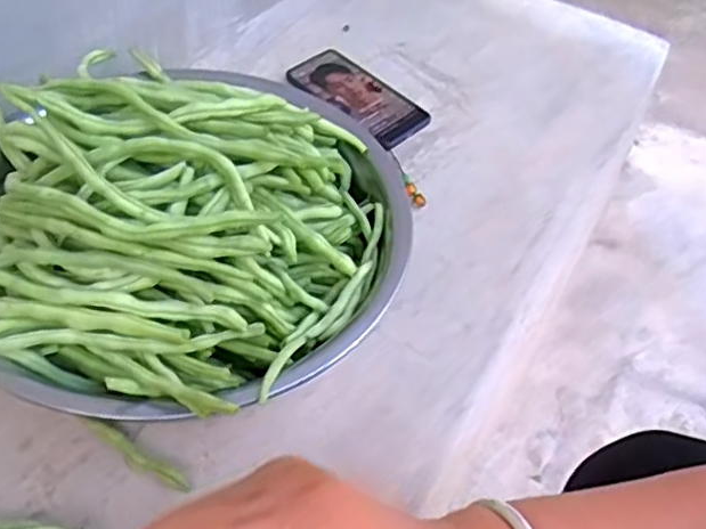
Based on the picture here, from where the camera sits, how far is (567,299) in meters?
0.961

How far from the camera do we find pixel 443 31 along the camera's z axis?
916 mm

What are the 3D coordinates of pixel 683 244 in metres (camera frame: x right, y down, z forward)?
(0.503, -0.030, 1.064)

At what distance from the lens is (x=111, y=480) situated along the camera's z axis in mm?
482

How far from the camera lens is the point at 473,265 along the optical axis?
0.656 metres

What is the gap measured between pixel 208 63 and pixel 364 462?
486mm

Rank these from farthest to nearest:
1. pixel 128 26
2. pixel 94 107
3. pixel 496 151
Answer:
pixel 496 151, pixel 128 26, pixel 94 107

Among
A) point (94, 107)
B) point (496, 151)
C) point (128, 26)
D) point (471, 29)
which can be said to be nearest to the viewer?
point (94, 107)

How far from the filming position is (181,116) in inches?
18.28

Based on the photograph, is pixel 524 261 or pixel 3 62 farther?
pixel 524 261

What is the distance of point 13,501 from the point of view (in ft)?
1.554

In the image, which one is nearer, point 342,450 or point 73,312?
point 73,312

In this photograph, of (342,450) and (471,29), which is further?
(471,29)

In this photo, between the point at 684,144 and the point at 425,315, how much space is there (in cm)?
78.3

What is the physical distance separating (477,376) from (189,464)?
24.0 cm

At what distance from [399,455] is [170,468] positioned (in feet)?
0.555

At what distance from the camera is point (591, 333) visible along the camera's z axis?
940 mm

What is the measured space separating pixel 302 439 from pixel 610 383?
1.721 ft

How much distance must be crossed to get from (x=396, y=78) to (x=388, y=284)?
42.7 cm

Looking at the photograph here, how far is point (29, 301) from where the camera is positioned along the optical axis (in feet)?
1.405

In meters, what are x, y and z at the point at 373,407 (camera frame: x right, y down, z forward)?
(0.016, 0.112, 0.540)

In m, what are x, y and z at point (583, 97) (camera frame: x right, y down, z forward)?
(0.278, -0.202, 0.841)

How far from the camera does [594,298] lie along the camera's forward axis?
0.971m
